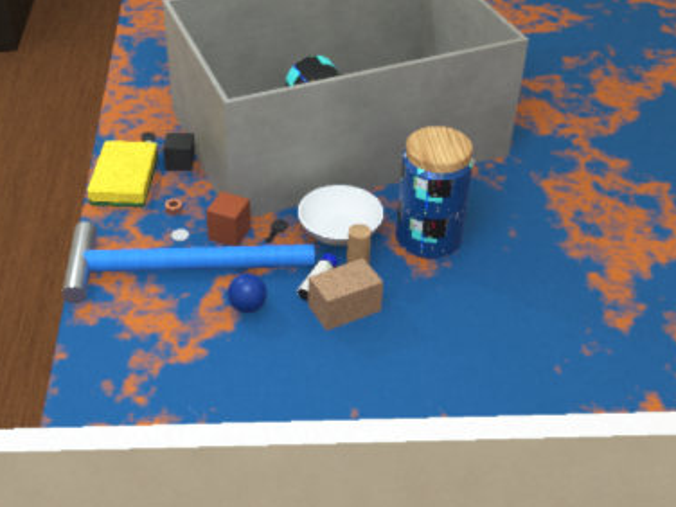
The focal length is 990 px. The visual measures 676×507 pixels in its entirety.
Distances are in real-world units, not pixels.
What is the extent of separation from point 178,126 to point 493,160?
1.386ft

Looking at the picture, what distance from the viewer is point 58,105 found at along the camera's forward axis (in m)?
2.729

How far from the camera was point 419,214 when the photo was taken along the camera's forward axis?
1.105 m

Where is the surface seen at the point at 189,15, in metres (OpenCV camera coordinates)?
(-0.193, -0.311, 1.276)

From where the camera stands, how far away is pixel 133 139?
4.305ft

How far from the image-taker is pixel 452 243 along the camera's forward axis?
1137 millimetres

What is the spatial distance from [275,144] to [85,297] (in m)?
0.278

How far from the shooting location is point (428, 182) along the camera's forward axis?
3.517ft

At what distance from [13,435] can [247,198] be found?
1.622 ft

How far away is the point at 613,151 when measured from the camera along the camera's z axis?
131.8 centimetres

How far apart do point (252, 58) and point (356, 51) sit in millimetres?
159

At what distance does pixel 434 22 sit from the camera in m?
1.395

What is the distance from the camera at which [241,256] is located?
1.111 meters

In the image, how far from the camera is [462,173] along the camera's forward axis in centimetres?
107.5

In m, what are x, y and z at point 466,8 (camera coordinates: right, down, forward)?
(0.167, -0.320, 1.300)

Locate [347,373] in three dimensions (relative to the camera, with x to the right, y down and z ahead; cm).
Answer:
(1.0, 12.2, 101.6)
